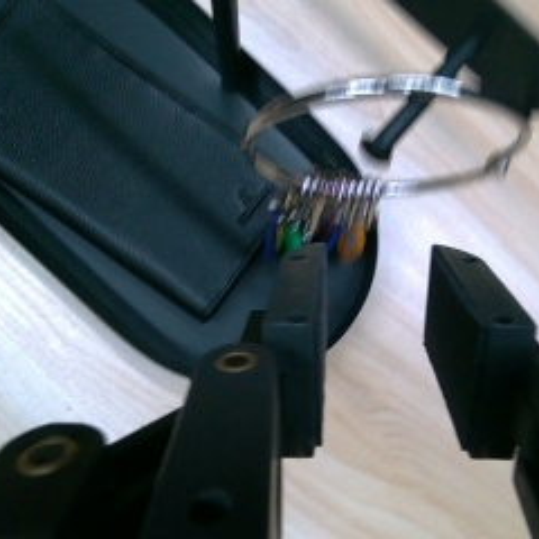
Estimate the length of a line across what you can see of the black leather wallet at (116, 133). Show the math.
Real size ≈ 9.3 cm
Edge pixels: (58, 215), (155, 80)
Size in the image = sqrt((155 - 58)^2 + (215 - 80)^2) = 166 px
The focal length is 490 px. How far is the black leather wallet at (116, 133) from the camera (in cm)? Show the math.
Distance from the camera = focal length * real size / size in the image = 490 * 9.3 / 166 = 27.5 cm
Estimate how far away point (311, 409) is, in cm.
7.9
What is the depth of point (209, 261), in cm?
26.9
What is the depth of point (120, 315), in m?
0.27
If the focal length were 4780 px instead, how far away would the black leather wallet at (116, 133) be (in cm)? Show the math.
Distance from the camera = focal length * real size / size in the image = 4780 * 9.3 / 166 = 267.8 cm
